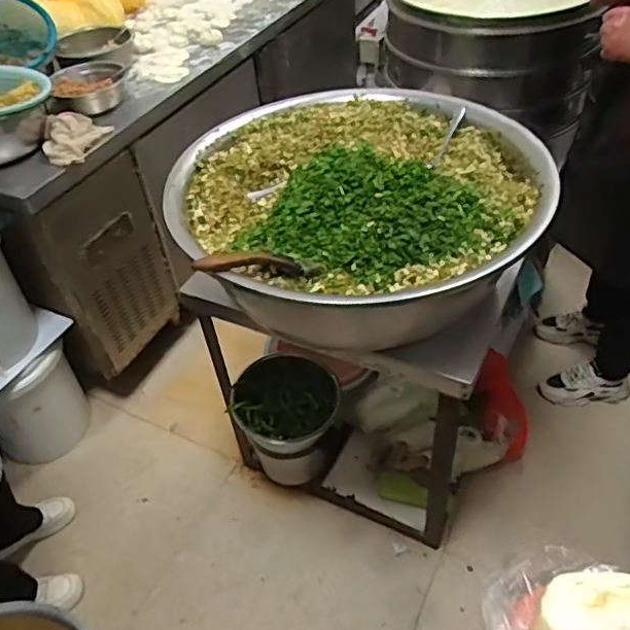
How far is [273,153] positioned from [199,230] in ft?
0.822

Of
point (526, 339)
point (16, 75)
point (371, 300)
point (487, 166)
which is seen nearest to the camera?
point (371, 300)

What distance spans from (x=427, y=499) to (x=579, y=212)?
0.786 meters

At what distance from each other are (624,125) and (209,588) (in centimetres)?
137.3

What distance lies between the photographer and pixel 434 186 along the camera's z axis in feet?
3.081

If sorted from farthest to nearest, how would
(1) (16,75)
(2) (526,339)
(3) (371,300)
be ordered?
(2) (526,339), (1) (16,75), (3) (371,300)

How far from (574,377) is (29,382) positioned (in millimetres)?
1499

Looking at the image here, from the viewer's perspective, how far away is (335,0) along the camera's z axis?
2.276 meters

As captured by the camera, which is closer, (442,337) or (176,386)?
(442,337)

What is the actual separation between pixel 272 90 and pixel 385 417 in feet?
3.999

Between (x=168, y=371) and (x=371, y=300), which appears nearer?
(x=371, y=300)

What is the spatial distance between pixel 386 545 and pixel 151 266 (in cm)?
103.3

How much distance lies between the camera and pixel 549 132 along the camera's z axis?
168.6 cm

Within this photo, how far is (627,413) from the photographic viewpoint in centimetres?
170.7

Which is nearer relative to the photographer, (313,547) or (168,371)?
(313,547)

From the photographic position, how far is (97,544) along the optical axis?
1523mm

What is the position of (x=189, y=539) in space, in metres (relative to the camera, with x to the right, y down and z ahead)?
(-0.320, 0.575, 1.496)

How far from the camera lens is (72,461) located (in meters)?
1.658

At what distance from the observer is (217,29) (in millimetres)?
1867

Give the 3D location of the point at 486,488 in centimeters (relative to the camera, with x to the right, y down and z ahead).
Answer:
(45.2, 45.8, 155.6)

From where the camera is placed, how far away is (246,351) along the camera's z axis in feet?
5.779

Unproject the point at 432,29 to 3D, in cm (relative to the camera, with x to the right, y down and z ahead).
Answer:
(27.5, -66.6, 138.3)

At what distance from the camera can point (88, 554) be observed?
1503 millimetres
